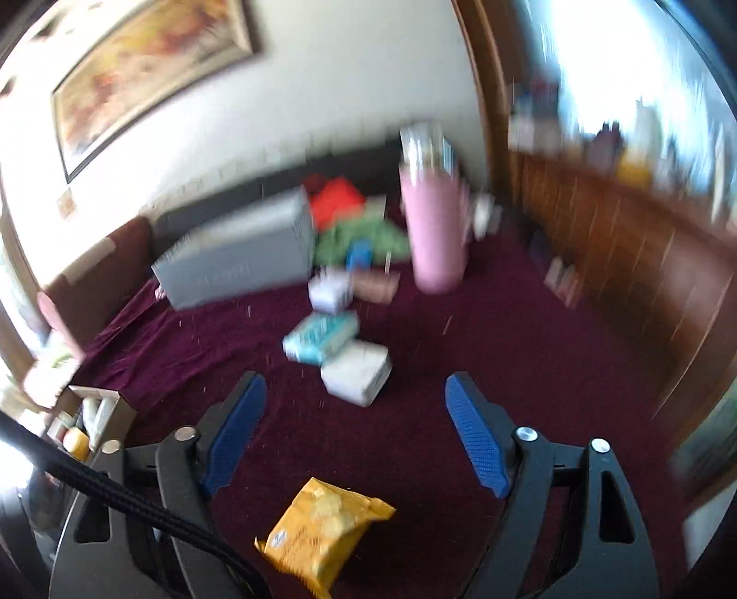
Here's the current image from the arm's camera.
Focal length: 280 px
Operator: Camera distance of the yellow packet @ (x=323, y=535), in mm?
Robot: Around 127 mm.
Operator: Is the pink flask @ (x=435, y=231) more than 170 mm from where the picture was taken? Reply YES or NO.
Robot: YES
Operator: Where along the depth axis is the white block @ (x=357, y=378), counting from the camera, in mm?
Robot: It's 239 mm away.
